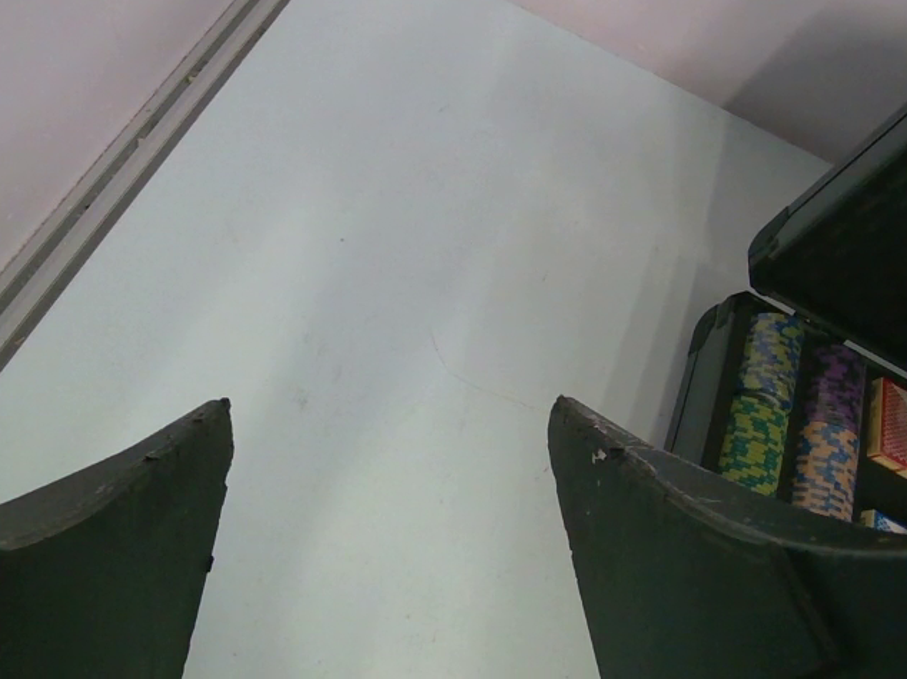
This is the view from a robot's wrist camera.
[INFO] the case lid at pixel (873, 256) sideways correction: 32 centimeters to the right
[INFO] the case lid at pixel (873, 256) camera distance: 41 centimeters
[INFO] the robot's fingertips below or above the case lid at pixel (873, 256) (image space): below
